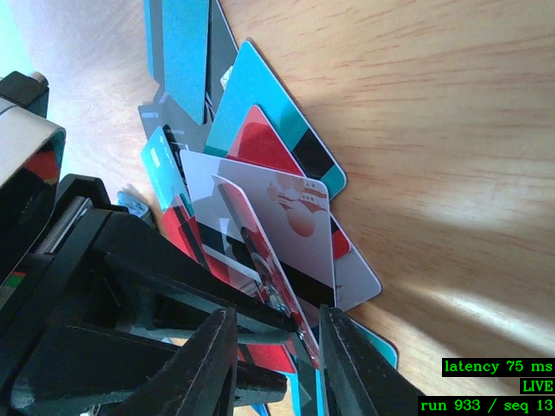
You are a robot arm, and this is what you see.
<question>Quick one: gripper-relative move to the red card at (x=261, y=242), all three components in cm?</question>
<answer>left by 0.6, up by 0.3 and forward by 4.0</answer>
